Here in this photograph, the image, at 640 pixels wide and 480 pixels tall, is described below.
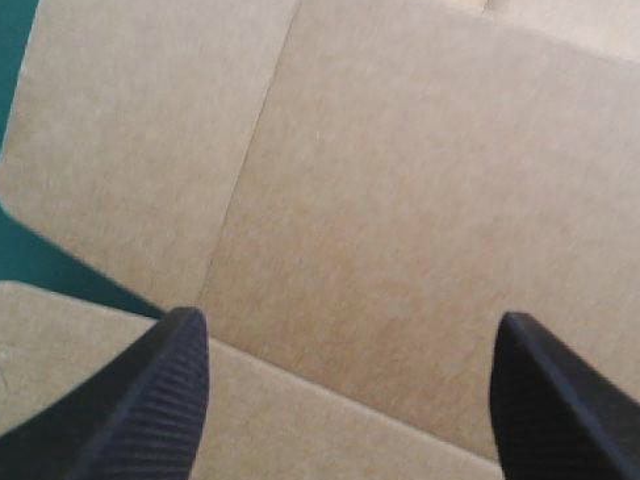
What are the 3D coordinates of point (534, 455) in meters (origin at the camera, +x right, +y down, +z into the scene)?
(0.033, 0.033, 0.102)

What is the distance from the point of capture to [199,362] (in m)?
0.115

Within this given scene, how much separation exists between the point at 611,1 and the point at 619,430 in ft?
1.053

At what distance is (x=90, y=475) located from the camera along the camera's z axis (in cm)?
7.2

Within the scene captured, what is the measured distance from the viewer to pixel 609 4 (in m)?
0.338

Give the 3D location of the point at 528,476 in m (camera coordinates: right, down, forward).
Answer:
(0.033, 0.037, 0.105)

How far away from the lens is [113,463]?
3.13 inches

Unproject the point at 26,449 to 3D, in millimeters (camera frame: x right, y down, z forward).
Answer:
(-33, 23, 77)

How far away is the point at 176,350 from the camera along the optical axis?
103mm

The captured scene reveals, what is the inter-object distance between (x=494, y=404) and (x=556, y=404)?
2.9cm

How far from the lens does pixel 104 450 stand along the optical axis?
0.253 feet

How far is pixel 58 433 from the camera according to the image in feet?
0.263

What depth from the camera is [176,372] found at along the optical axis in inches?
4.07

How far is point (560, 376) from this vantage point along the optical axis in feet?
0.312

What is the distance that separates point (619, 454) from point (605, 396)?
1.5cm
